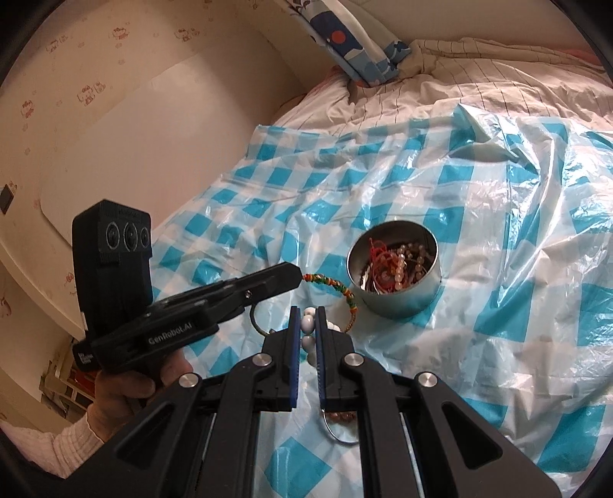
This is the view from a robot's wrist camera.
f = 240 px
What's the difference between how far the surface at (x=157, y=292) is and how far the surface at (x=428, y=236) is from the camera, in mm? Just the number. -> 225
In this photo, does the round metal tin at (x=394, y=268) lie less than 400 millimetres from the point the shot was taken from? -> yep
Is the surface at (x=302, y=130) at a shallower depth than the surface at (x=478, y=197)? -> nope
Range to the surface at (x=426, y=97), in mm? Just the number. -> 511
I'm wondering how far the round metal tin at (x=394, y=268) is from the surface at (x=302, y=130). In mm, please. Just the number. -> 594
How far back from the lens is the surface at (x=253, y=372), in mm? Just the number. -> 70
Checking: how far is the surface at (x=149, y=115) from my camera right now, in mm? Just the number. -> 641
